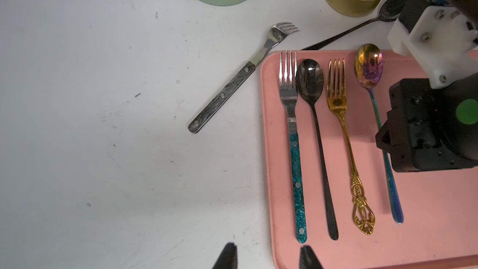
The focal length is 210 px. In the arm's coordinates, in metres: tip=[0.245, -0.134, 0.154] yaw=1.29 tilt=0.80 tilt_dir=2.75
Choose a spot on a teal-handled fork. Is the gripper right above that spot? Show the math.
Teal-handled fork: pixel (298, 178)
Spot straight below the gripper: (256, 227)
Error right in the image: about 0.048 m
Error up in the image: about 0.049 m
Image right, in the arm's axes = (cos(yaw), sin(yaw)) = (cos(1.29), sin(1.29)) = (0.277, 0.961)
Image up, in the arm's axes = (-sin(yaw), cos(yaw)) = (-0.961, 0.277)
Move = error right * image right + error up * image up = 0.048 * (0.277, 0.961) + 0.049 * (-0.961, 0.277) = (-0.034, 0.060) m
Target = tip + move = (0.245, -0.134) + (-0.034, 0.060) = (0.211, -0.074) m
Distance to move = sqrt((-0.034)^2 + 0.060^2) = 0.069 m
Lined up (within 0.02 m)? 0.069 >= 0.02, so no
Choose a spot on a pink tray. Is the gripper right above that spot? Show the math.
Pink tray: pixel (458, 226)
Spot straight below the gripper: (256, 227)
Error right in the image: about 0.245 m
Error up in the image: about -0.003 m
Image right, in the arm's axes = (cos(yaw), sin(yaw)) = (cos(1.29), sin(1.29)) = (0.277, 0.961)
Image up, in the arm's axes = (-sin(yaw), cos(yaw)) = (-0.961, 0.277)
Move = error right * image right + error up * image up = 0.245 * (0.277, 0.961) + (-0.003) * (-0.961, 0.277) = (0.071, 0.235) m
Target = tip + move = (0.245, -0.134) + (0.071, 0.235) = (0.316, 0.101) m
Distance to move = sqrt(0.071^2 + 0.235^2) = 0.245 m
Lined up (within 0.02 m)? 0.245 >= 0.02, so no
